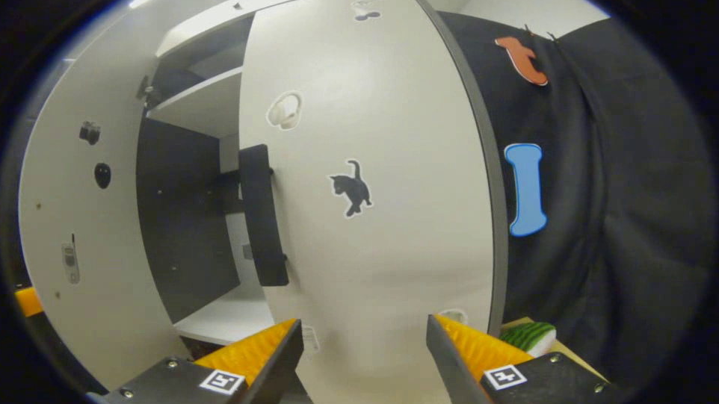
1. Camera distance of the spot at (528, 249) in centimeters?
57.2
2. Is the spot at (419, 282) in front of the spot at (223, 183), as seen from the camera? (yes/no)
yes
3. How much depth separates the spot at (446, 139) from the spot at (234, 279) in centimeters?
29.9
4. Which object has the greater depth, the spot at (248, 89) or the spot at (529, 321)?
spot at (529, 321)
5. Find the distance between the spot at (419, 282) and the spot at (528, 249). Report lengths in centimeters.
57.1
